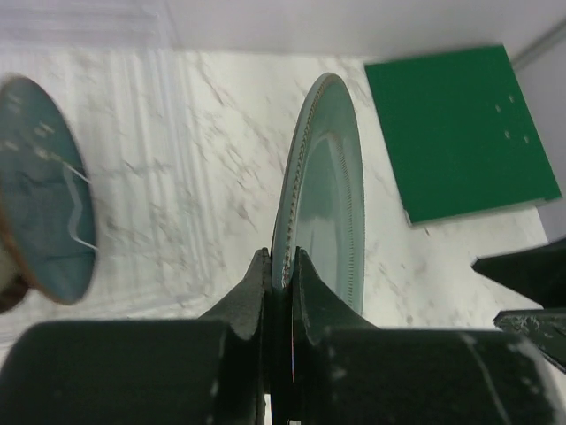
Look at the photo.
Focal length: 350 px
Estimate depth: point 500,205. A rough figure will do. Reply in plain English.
The camera is 23 in from point 500,205.
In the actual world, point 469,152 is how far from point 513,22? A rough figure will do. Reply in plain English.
Just about 10 in.
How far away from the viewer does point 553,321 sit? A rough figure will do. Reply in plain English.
Estimated at 9 in.
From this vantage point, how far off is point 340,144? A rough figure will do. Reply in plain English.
About 9 in.
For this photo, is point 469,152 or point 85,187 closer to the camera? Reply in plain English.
I'd say point 85,187.
